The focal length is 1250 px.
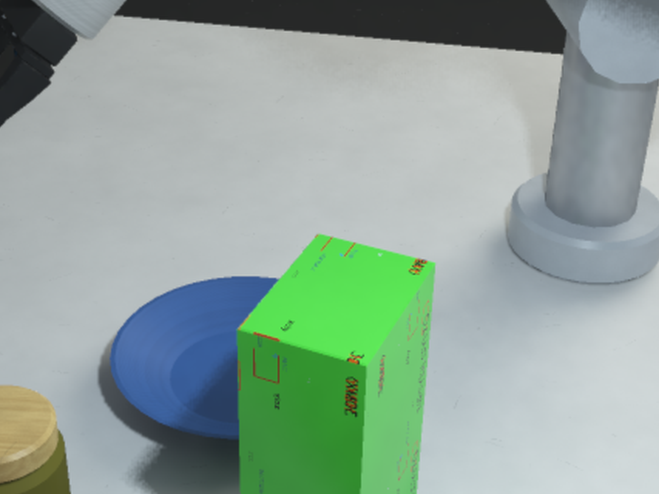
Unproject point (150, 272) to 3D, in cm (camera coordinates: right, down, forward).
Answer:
(-12.6, 1.8, 87.8)

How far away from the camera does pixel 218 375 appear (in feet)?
2.547

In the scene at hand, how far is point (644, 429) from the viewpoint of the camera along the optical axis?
2.461 ft

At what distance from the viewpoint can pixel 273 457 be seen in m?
0.592

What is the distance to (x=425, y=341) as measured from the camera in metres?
0.627

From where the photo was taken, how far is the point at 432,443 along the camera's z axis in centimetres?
73.5

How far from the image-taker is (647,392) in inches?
30.68

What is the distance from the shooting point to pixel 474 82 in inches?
45.34

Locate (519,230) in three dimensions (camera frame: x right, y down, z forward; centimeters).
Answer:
(13.5, -1.2, 89.3)

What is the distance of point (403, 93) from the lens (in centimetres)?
113.0

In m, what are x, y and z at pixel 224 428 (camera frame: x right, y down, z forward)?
(-0.061, 0.105, 0.726)

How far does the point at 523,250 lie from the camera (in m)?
0.893
